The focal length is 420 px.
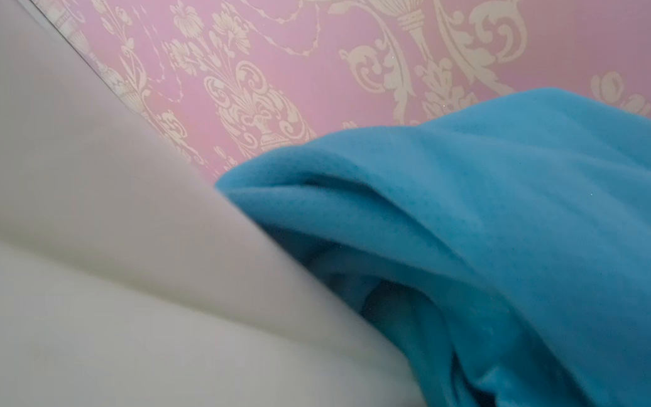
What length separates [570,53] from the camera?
0.896 feet

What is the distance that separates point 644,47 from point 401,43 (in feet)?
0.598

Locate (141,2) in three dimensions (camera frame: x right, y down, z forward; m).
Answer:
(-0.209, -0.221, 0.540)

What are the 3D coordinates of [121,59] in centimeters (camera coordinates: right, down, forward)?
(-28.4, -19.4, 66.8)

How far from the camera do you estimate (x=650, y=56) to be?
243mm

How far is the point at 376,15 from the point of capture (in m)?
0.351

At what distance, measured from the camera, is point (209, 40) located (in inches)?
20.20

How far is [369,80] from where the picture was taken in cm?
40.6

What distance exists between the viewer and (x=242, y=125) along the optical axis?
0.603 metres

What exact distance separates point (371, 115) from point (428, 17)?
0.422 feet

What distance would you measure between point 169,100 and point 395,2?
1.439 ft

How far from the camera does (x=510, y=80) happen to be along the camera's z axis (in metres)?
0.315

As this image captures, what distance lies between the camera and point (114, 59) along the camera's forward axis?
0.678m

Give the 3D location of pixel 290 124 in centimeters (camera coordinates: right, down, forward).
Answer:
(-3.8, -9.1, 53.3)

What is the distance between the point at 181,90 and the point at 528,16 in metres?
0.488

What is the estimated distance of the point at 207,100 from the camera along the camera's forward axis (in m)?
0.608
